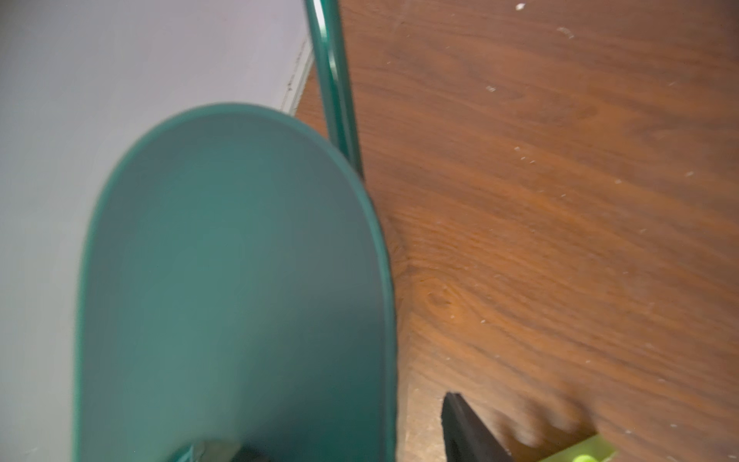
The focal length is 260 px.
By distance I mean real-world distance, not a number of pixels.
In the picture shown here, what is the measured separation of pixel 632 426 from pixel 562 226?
0.148m

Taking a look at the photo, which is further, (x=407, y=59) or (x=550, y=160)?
(x=407, y=59)

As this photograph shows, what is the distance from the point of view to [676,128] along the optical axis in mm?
210

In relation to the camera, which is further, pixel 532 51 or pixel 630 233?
pixel 532 51

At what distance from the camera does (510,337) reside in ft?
0.690

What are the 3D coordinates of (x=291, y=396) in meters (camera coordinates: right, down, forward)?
(-0.021, 0.036, 0.069)

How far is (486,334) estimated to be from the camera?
0.698ft

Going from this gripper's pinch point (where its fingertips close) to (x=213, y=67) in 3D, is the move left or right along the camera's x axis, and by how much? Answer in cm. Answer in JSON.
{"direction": "left", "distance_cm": 15.8}

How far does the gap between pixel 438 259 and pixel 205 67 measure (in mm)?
289

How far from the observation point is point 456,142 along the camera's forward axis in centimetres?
23.3

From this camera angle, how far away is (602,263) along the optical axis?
0.684 feet

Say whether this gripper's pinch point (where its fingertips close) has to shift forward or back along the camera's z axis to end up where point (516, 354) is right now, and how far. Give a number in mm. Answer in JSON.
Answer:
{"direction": "forward", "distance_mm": 113}

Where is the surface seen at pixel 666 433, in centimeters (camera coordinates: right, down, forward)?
(22.1, 12.8, 19.1)

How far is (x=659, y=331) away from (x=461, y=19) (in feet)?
0.973

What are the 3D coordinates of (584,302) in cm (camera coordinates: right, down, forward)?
(17.2, 4.0, 20.7)

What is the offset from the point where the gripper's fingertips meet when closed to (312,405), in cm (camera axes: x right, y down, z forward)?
(-1.5, -1.2, -2.7)

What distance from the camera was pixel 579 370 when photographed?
0.202 metres

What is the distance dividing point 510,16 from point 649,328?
0.272 m

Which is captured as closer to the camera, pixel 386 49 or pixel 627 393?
pixel 627 393

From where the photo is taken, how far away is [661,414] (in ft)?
0.633

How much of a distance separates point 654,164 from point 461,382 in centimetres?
22.7

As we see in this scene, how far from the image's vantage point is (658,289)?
202 millimetres

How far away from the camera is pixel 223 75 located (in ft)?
0.857

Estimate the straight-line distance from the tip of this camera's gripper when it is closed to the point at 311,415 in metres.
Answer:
0.032

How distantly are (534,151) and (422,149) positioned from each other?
9.6cm
